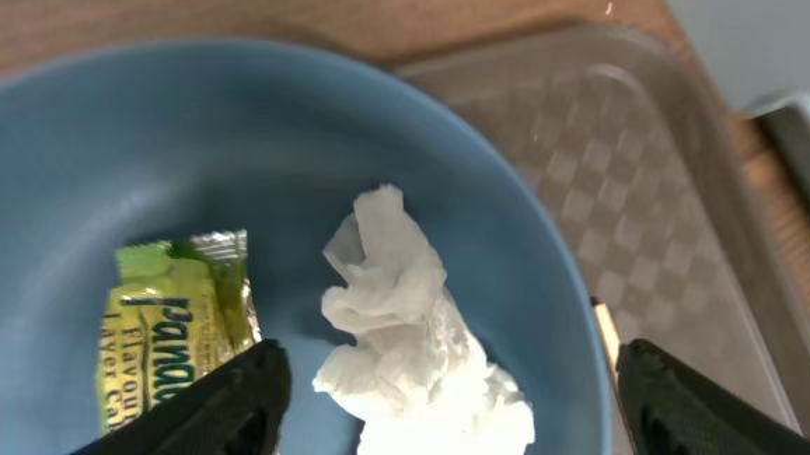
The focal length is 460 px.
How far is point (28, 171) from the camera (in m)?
0.125
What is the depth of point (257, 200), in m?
0.156
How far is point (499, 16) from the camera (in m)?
0.198
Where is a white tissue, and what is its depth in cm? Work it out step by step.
Position in the image: (437, 403)
Endpoints: (327, 393), (459, 313)
Size in pixels = sqrt((459 - 327)^2 + (393 - 313)^2) = 154 px
Actual size: about 4.4 cm
Depth = focal length * actual size / size in pixels = 460 * 4.4 / 154 = 13.1 cm
